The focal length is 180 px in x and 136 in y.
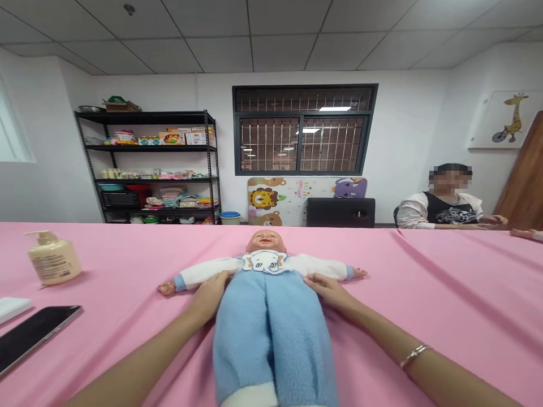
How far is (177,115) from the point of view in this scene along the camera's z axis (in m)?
1.798

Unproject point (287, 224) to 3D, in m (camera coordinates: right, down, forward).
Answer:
(0.215, 0.387, 2.573)

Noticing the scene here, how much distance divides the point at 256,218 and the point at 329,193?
1.113 m

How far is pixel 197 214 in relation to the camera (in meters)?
2.301

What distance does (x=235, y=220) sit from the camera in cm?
240.3

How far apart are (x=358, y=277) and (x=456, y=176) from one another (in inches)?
50.80

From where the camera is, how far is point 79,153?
1918mm

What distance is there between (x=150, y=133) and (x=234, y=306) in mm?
2661

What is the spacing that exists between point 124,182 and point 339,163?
301.1 centimetres

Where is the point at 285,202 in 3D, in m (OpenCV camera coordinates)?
(0.184, -0.010, 2.448)

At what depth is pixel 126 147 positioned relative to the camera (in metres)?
2.131

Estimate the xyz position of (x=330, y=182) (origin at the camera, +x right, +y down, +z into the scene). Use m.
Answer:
(0.796, -0.380, 2.533)

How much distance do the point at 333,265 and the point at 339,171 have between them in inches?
99.53

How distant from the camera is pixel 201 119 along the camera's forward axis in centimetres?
179.3

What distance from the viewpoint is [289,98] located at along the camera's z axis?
7.375ft

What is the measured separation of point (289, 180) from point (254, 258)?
81.97 inches

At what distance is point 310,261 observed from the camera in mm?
474

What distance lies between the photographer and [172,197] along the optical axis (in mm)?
2329
